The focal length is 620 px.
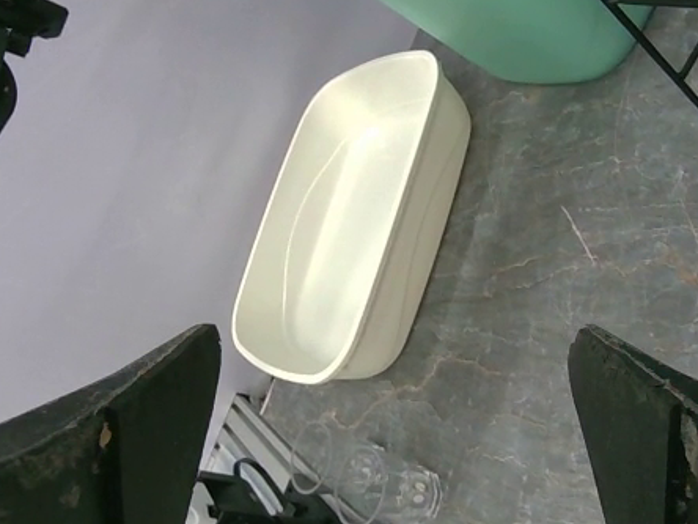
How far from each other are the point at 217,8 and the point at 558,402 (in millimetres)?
601

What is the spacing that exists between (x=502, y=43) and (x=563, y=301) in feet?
0.73

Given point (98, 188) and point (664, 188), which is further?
point (98, 188)

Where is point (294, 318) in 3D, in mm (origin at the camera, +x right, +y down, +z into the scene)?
(-66, 70, 774)

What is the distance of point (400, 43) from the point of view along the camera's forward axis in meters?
0.89

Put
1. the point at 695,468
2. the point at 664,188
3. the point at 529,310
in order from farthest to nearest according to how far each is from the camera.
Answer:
the point at 529,310 > the point at 664,188 > the point at 695,468

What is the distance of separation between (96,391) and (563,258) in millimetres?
439

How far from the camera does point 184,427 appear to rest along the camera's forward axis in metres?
0.13

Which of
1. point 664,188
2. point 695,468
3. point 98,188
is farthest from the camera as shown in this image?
point 98,188

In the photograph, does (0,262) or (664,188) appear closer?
(664,188)

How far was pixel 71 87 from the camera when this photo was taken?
27.44 inches

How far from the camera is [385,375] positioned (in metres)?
0.62

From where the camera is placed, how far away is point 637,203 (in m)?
0.45

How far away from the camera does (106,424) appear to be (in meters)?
0.10

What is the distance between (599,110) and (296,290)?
433 millimetres

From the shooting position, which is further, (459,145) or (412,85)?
(412,85)

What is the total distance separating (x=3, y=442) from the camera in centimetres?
8.6

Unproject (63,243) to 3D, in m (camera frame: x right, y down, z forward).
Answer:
(-0.322, -0.021, 0.724)

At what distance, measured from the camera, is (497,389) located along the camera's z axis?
0.50 meters

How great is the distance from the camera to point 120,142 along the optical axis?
73.3 cm

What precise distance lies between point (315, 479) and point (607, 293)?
0.37 m

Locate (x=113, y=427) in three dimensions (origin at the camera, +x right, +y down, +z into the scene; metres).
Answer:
(-0.036, 0.026, 0.098)

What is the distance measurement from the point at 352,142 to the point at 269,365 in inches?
12.54
